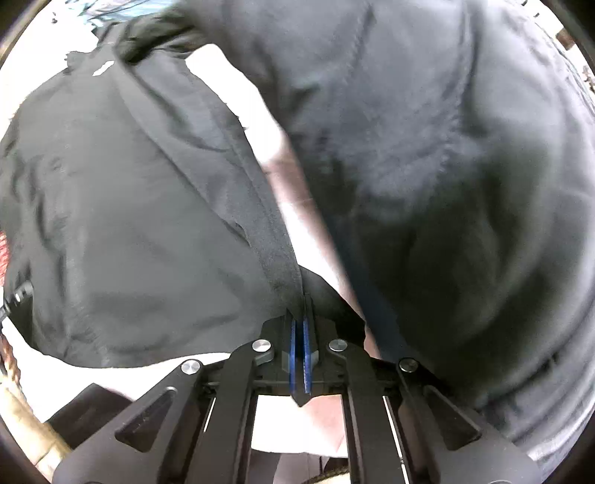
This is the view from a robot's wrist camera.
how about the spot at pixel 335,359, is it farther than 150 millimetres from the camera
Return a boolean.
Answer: False
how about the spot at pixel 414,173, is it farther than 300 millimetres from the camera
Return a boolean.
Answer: False
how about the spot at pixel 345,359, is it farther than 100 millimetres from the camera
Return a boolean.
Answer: False
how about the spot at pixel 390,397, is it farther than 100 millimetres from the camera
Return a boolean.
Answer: False
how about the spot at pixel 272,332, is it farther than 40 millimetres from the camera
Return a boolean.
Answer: True
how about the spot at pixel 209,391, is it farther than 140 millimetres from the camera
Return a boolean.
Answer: False
